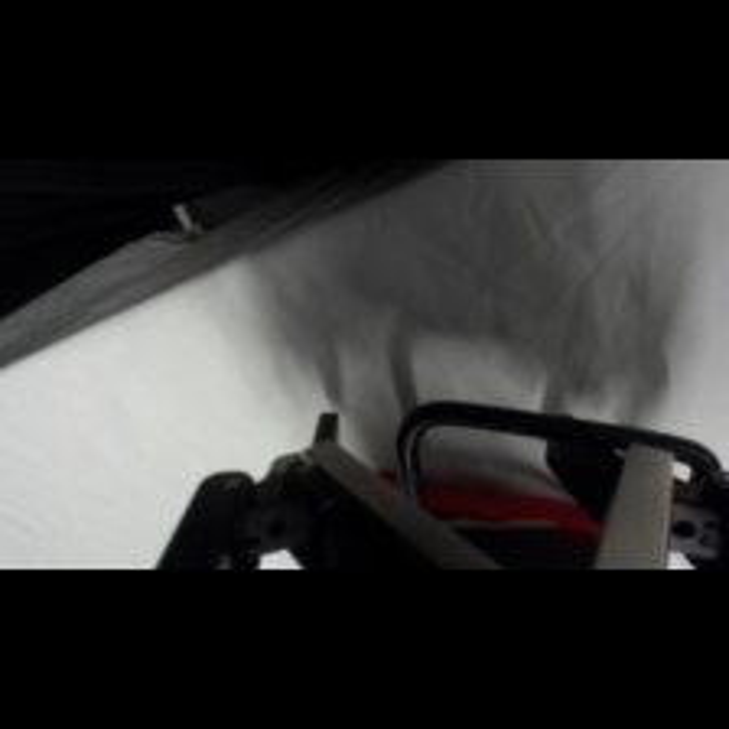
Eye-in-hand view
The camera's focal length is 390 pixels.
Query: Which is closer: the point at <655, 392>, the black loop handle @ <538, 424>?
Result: It's the black loop handle @ <538, 424>.
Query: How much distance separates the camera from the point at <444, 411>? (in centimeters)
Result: 13.9 centimeters.
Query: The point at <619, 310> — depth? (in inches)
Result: Depth: 5.3 inches.
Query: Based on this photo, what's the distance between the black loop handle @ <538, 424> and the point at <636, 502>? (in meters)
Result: Somewhere around 0.044 meters.
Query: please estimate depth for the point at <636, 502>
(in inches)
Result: About 3.3 inches.
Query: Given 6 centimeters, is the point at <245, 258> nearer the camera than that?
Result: No.
